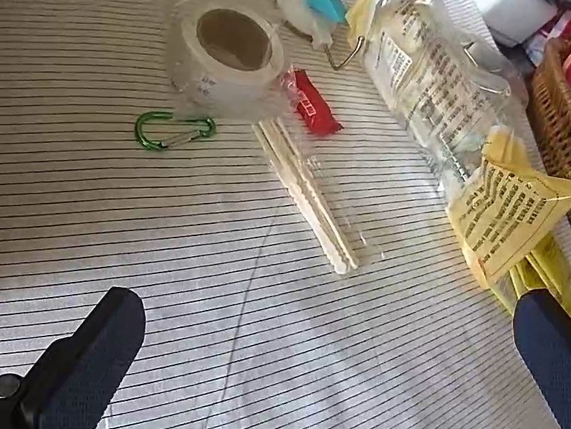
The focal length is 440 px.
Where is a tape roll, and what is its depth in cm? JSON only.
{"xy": [228, 58], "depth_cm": 21.9}
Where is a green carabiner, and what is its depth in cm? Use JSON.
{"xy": [172, 130], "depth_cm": 21.3}
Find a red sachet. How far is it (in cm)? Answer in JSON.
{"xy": [314, 112], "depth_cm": 26.6}
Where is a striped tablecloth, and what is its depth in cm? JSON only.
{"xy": [117, 205], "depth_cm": 17.6}
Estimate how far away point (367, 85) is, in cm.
31.8
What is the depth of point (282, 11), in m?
0.303
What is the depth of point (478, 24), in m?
0.458
